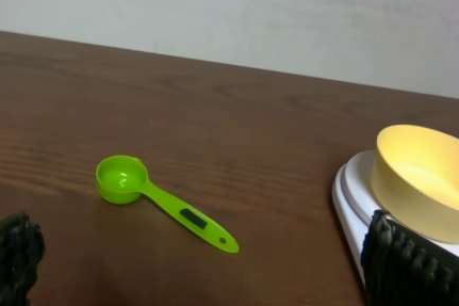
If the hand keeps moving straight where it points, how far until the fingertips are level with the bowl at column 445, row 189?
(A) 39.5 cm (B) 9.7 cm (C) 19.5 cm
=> (C) 19.5 cm
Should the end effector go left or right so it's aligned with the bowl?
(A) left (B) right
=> (B) right
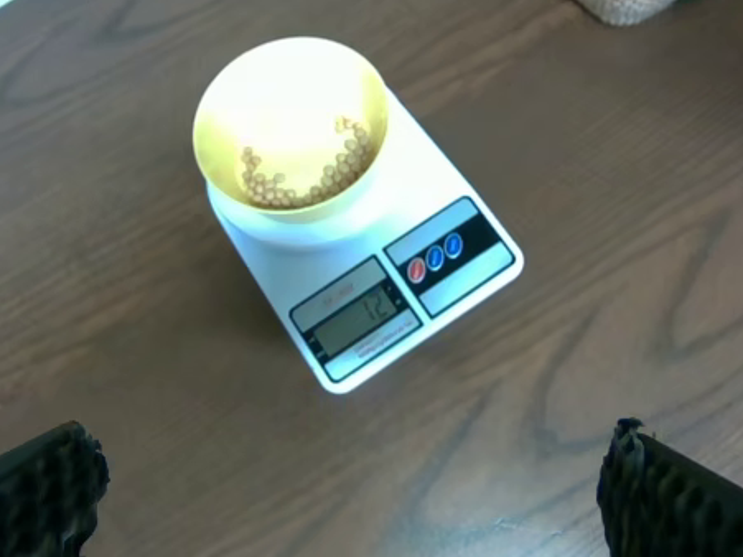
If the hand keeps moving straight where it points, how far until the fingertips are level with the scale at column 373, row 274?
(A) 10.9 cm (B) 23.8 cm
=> (B) 23.8 cm
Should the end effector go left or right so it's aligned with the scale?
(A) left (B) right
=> (B) right
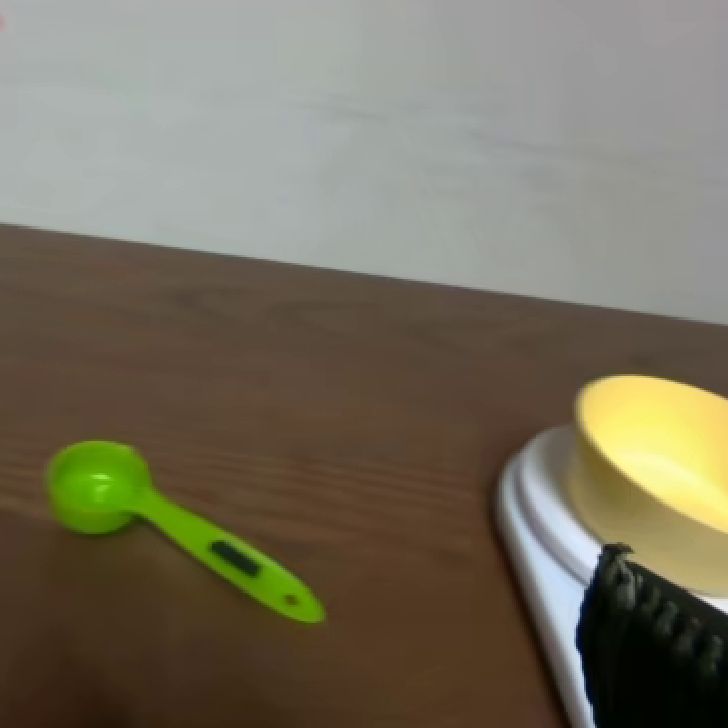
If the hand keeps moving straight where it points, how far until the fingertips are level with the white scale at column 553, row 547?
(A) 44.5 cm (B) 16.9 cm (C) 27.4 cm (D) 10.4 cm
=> (B) 16.9 cm
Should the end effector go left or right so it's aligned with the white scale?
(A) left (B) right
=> (B) right
